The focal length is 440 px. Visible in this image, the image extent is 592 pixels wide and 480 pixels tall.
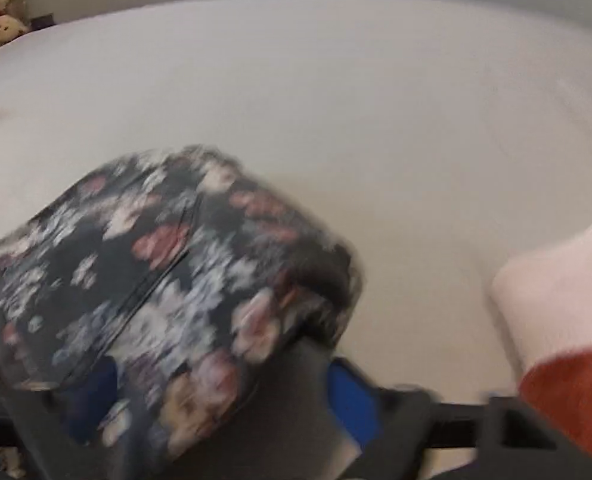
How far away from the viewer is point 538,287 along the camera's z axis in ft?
0.92

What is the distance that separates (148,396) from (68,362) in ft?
0.19

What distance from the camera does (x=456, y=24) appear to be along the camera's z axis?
0.83m

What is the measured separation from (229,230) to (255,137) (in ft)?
0.90

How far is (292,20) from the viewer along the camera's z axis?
2.704 feet

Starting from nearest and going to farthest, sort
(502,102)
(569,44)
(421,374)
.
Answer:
(421,374) < (502,102) < (569,44)

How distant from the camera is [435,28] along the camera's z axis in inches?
31.16

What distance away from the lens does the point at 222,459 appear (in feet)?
0.71

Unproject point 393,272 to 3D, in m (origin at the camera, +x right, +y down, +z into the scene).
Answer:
(0.071, 0.023, 0.321)

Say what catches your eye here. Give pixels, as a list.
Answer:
- white sock (589, 274)

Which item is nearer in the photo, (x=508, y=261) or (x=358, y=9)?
(x=508, y=261)

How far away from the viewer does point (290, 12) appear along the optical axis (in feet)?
2.86

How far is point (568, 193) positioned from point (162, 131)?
447 millimetres

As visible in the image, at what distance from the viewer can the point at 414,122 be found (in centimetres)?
48.9

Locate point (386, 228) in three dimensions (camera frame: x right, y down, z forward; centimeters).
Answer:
(7.3, -0.9, 35.6)

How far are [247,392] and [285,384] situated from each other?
85 millimetres

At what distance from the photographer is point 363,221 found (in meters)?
0.36

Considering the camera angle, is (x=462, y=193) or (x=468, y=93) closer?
(x=462, y=193)
